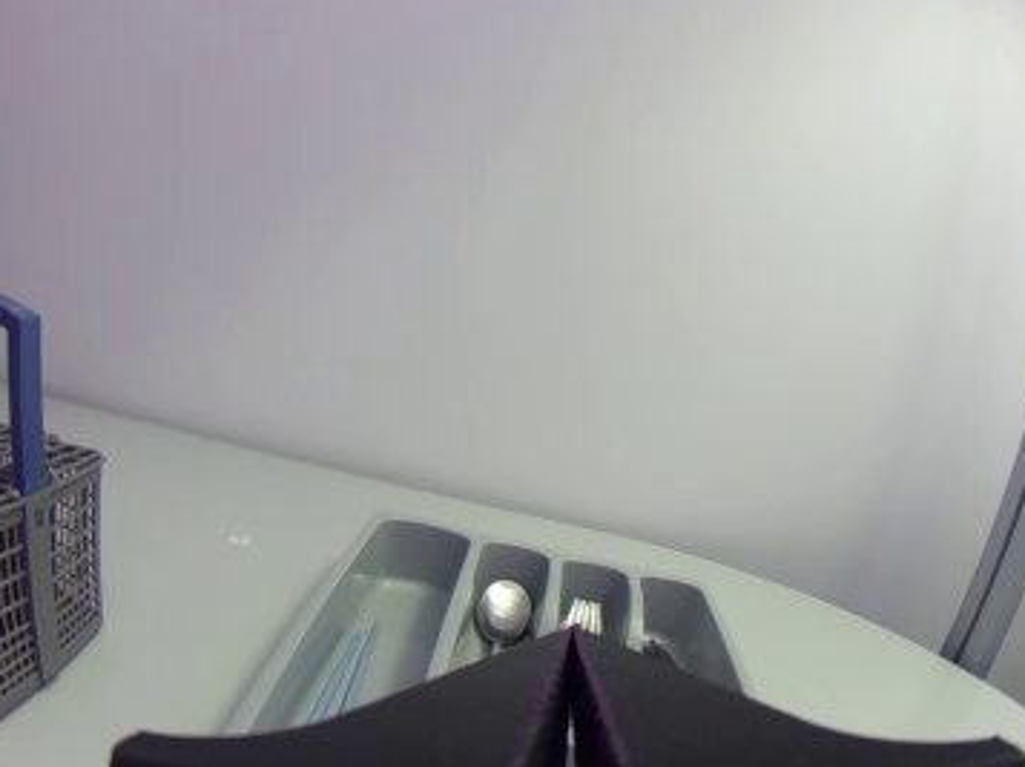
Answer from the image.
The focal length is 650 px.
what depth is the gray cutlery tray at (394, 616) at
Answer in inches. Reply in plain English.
Depth: 18.9 inches.
